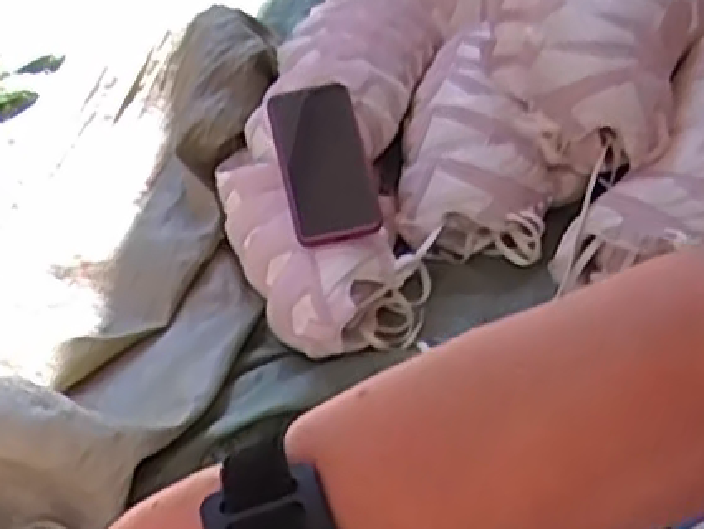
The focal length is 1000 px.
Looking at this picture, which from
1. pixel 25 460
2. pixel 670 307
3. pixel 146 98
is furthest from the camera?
pixel 146 98

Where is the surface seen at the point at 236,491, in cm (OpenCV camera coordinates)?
(-3.4, 6.6, 28.8)

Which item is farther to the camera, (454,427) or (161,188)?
(161,188)

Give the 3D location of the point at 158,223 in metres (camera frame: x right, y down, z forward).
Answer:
(-0.200, -0.043, 1.023)

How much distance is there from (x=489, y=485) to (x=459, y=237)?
2.521 feet

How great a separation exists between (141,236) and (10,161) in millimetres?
180

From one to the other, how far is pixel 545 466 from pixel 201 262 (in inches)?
29.43

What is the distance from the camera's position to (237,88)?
1.060 meters

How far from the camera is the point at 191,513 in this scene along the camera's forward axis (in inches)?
11.41

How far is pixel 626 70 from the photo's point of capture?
970mm

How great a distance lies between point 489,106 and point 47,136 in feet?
1.586

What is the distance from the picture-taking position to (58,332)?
987 mm

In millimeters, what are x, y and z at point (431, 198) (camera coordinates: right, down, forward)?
(79, -66, 999)

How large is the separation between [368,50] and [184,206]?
0.820 feet

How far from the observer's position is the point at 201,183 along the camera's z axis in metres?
1.034

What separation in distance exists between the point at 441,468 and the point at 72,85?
939 millimetres

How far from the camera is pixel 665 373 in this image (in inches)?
10.49

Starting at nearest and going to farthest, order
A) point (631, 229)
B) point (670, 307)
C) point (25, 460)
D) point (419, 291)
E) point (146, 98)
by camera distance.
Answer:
point (670, 307) → point (25, 460) → point (631, 229) → point (419, 291) → point (146, 98)

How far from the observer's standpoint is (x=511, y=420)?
279 millimetres

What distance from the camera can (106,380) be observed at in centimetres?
94.8

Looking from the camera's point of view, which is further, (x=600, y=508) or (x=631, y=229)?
(x=631, y=229)

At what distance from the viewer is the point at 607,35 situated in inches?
37.93
